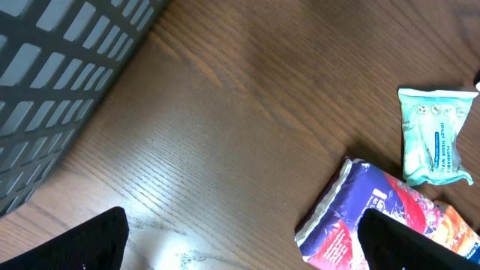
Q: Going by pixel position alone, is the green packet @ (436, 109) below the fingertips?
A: No.
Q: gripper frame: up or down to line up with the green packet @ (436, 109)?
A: Down.
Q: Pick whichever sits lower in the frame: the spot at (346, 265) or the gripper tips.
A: The spot at (346, 265).
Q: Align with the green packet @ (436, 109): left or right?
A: Right.
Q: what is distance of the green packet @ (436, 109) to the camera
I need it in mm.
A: 292 mm.
